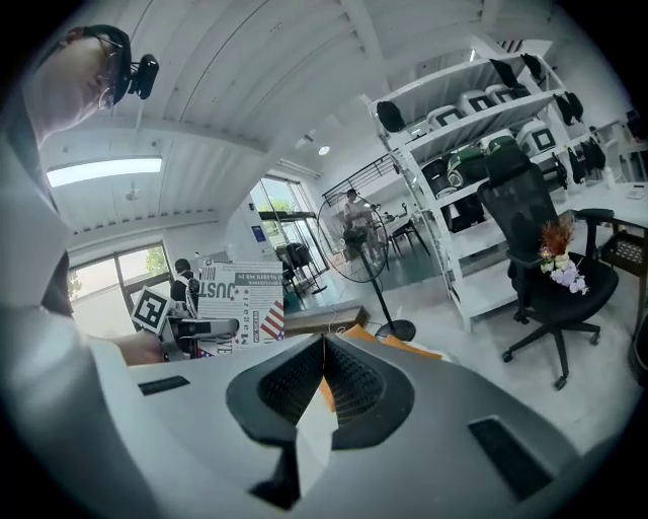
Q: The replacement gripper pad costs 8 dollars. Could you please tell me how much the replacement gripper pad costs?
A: The replacement gripper pad costs 8 dollars.
Q: How far away from the viewer does the spot at pixel [366, 320] sit?
A: around 1.87 m
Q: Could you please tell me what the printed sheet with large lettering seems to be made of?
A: Paper, like a newspaper.
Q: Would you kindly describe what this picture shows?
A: A wide-angle view from a gripper shows a bright, white-ceilinged room with a standing fan, shelves holding various items, a black office chair with flowers on its seat, and a person at the upper left.
Q: Where along the depth axis is the spot at pixel [240, 194], counting from the camera?
A: around 2.47 m
Q: how much behind the spot at pixel [221, 309] is the spot at pixel [227, 183]
A: around 2.07 m
Q: Less than 0.5 m from the camera: is that where the spot @ [241, 297] is? (yes/no)
A: yes
